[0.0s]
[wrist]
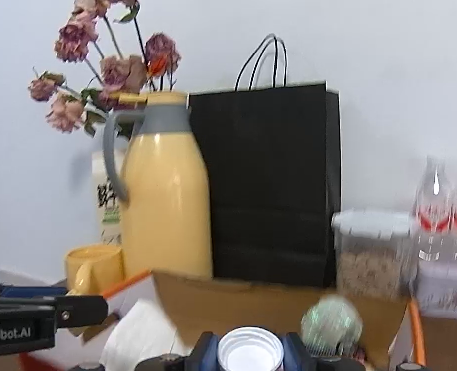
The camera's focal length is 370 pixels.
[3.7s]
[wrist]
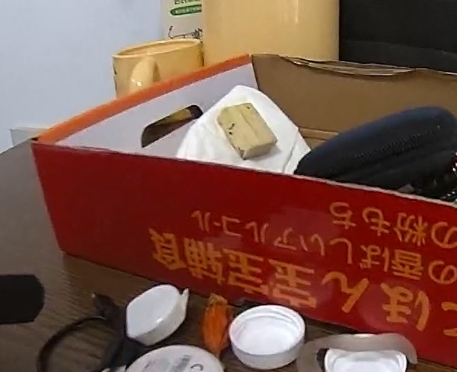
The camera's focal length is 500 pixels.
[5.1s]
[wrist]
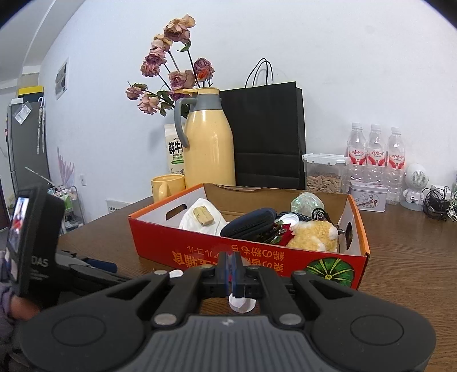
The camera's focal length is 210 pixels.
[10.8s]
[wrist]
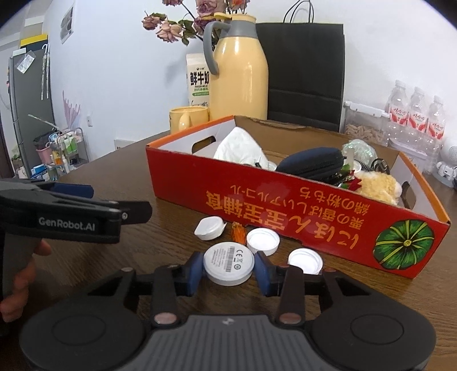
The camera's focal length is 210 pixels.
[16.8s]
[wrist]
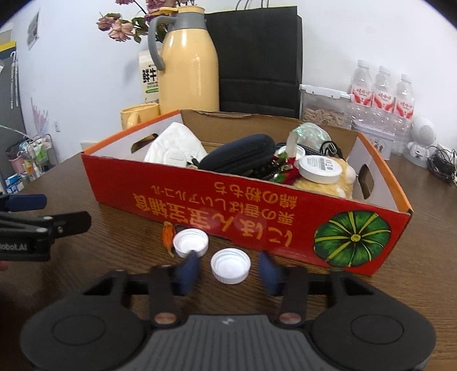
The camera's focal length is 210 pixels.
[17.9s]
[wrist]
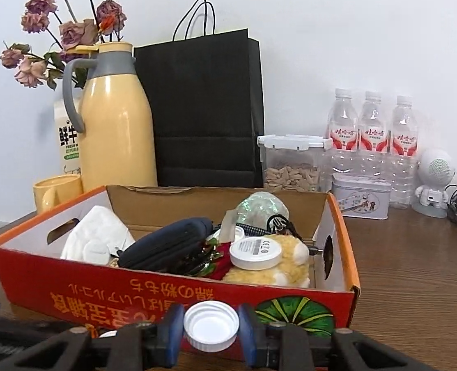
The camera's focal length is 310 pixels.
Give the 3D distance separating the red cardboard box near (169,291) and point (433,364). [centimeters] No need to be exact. 21
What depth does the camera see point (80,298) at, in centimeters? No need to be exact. 21
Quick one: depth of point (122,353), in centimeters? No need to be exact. 7
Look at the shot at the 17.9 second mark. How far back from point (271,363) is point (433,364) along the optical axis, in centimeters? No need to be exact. 8
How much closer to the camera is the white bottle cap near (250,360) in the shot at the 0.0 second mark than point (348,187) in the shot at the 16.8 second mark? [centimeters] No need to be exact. 7
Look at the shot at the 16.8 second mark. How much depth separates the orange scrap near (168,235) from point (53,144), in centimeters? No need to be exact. 106
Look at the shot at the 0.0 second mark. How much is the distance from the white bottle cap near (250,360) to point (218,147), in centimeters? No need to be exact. 52
